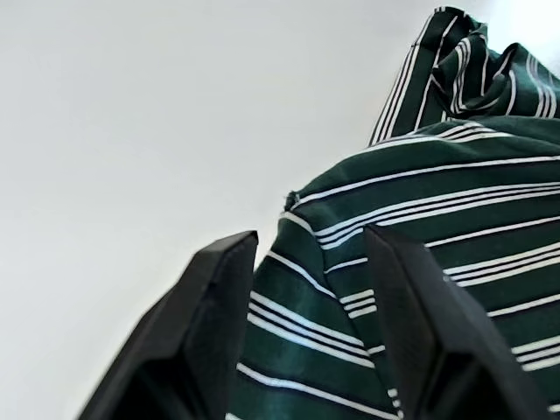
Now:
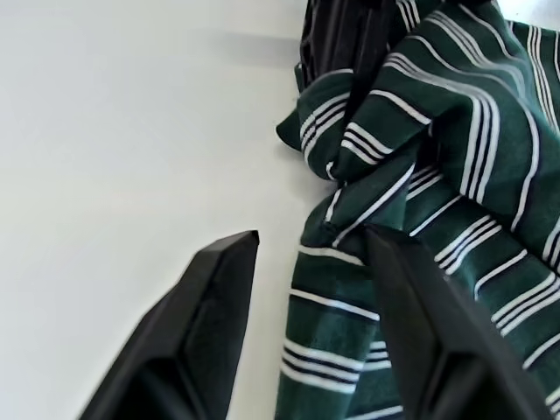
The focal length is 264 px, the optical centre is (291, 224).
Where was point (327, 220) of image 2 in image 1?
moved
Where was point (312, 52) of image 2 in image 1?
moved
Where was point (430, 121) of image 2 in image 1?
moved
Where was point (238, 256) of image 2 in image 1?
on the gripper
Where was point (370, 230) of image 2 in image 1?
on the gripper
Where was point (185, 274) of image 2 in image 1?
on the gripper
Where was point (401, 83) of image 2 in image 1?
moved
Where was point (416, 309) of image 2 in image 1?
on the gripper
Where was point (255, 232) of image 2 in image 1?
on the gripper
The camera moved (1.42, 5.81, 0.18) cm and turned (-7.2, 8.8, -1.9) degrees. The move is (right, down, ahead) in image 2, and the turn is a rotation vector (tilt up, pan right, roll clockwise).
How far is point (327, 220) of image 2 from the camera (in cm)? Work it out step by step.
Same point in image 1: it moved, so can't triangulate
Estimated depth ≈ 9.9 cm
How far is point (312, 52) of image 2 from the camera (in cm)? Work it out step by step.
Same point in image 1: it moved, so can't triangulate
Estimated depth ≈ 10.6 cm
